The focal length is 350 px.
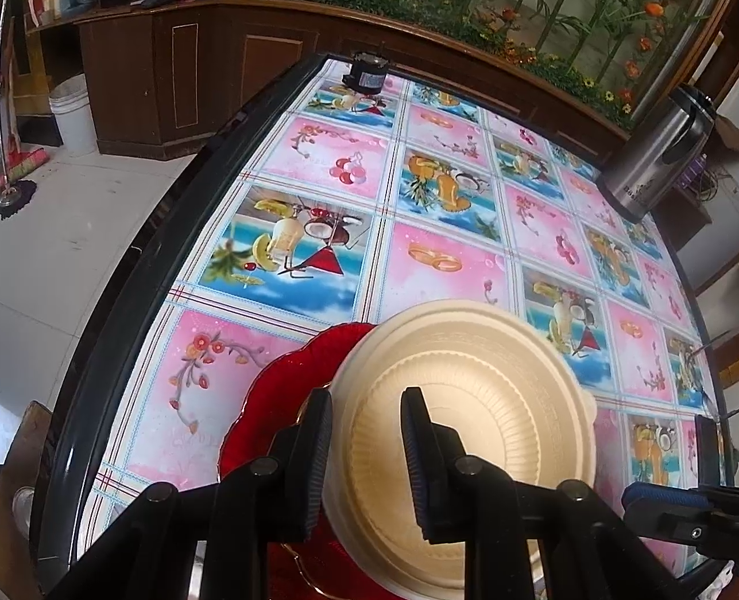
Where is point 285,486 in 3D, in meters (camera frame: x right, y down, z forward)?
(-0.020, 0.044, 0.074)

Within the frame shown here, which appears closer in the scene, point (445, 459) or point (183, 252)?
point (445, 459)

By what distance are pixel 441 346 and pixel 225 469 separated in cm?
12.8

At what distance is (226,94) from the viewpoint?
4.011 ft

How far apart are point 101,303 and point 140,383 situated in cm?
8.7

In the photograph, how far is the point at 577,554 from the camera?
4.6 cm

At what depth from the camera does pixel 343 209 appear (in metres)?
0.337

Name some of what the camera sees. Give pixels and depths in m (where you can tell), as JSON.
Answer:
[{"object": "steel thermos", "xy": [656, 155]}, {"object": "table", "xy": [426, 264], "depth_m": 0.328}]

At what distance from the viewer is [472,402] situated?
188 mm

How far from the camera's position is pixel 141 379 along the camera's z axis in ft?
0.665

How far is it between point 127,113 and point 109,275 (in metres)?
0.750

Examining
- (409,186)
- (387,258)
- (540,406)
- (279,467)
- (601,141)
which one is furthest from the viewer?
(601,141)

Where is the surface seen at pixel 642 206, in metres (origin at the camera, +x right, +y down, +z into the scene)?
(0.535, -0.187, 0.522)

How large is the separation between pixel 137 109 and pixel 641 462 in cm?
181.8

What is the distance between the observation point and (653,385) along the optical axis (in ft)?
1.095

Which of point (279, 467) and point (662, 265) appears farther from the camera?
point (662, 265)

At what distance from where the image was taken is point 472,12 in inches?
36.71

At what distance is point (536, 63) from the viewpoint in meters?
1.023
